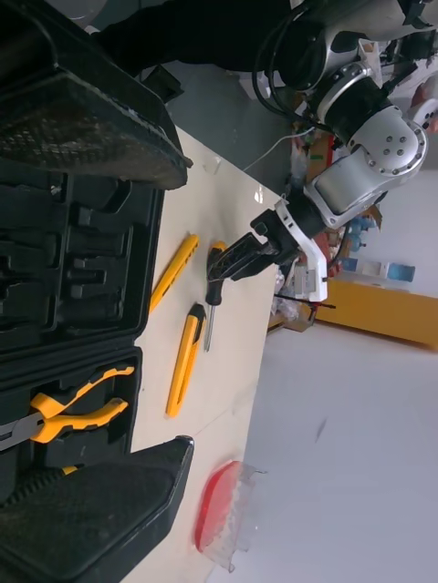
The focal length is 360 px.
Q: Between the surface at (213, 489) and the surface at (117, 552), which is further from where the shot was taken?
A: surface at (213, 489)
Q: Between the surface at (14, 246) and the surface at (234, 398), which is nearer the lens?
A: surface at (14, 246)
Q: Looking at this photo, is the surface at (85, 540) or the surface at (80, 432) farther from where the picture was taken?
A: surface at (80, 432)
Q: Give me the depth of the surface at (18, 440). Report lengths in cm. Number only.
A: 22.6
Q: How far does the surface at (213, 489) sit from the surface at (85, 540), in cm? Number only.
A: 62.7
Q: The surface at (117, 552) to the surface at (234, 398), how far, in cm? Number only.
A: 62.4
